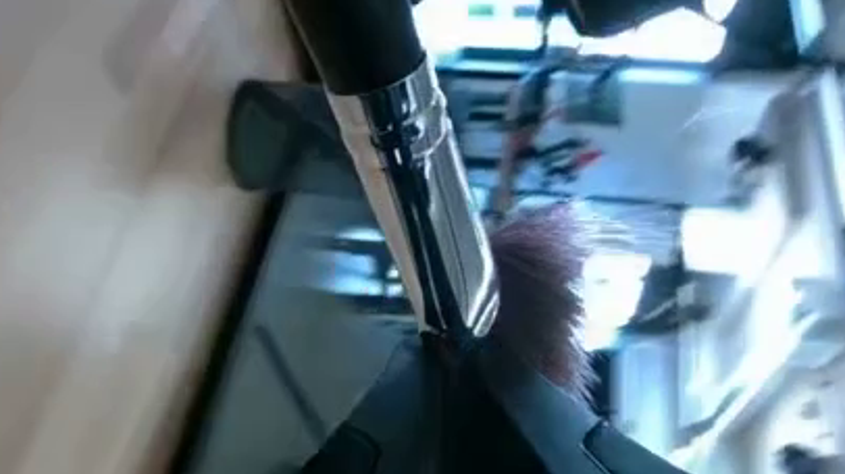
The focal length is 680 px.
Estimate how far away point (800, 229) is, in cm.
337.3
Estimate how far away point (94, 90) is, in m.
0.321
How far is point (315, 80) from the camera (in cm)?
60.6
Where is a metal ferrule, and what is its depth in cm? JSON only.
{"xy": [394, 123], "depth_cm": 8.6}
